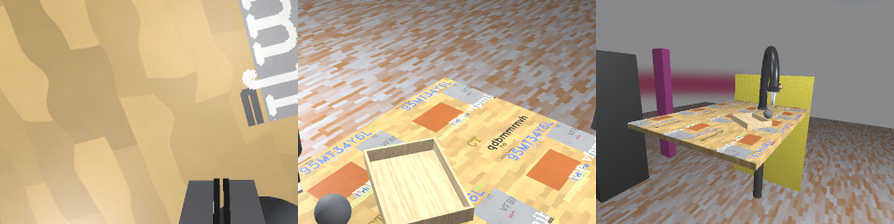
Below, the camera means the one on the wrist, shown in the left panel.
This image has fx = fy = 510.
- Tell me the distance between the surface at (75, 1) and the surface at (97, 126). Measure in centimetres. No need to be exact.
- 5 centimetres
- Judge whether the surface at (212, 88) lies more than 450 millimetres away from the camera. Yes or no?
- no
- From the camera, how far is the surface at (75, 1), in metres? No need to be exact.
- 0.21 metres
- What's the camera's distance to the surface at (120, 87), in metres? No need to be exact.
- 0.22 metres
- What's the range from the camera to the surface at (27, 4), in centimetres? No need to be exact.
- 21 centimetres
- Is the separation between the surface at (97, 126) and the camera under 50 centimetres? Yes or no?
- yes
